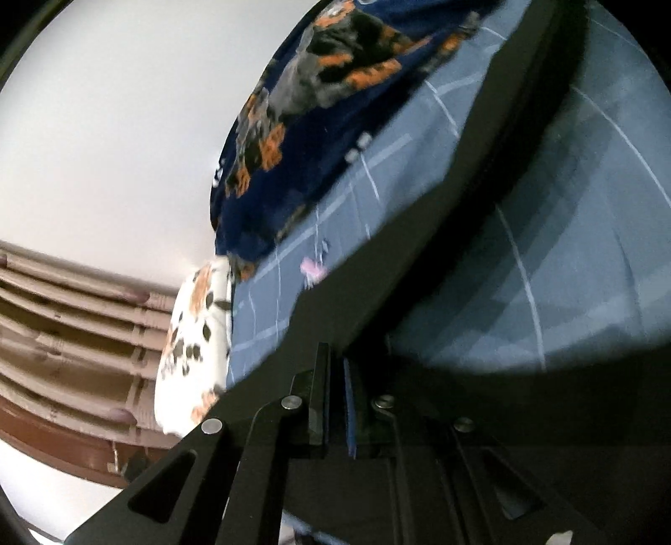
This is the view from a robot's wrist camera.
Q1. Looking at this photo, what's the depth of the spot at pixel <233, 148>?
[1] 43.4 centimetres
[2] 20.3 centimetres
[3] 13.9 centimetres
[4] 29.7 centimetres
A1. 1

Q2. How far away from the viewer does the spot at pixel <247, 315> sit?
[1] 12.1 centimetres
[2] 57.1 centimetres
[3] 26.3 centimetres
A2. 2

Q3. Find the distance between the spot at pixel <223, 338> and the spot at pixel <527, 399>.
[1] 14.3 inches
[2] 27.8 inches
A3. 2

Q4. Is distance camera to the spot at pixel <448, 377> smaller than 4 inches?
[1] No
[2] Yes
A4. 1

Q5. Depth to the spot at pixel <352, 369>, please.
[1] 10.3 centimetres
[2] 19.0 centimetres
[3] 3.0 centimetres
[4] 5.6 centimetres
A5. 1

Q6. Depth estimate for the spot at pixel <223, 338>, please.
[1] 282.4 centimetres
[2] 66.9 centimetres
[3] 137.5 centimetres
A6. 2

